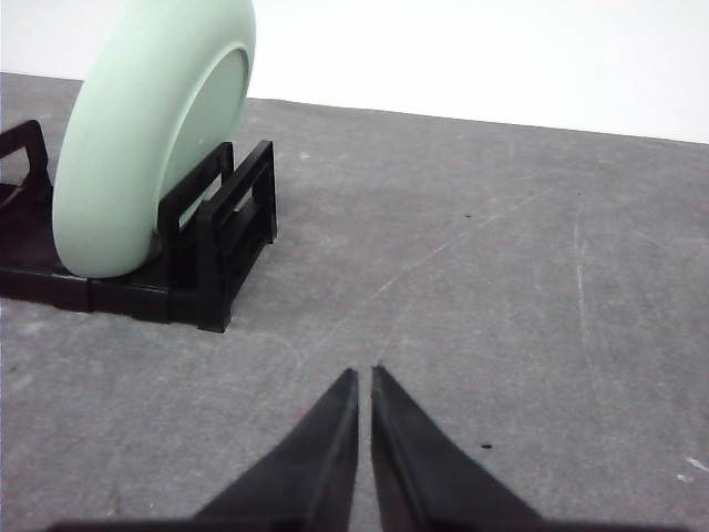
Camera distance of the point at (573, 283)? Measure in centimeters. No need to be exact. Tell me briefly.
=> About 37cm from the camera.
Find the distance between the green plate near (150, 132) and the point at (612, 181). Measure in centimeters. No need to be exact. Tell me briefly.
=> Straight line: 47cm.
The point at (163, 263) and the point at (13, 57): distance? Measure in centimeters. No need to be exact. Tell me briefly.
=> ~60cm
The green plate near (150, 132) nearer to the lens than the point at (32, 323)?
=> Yep.
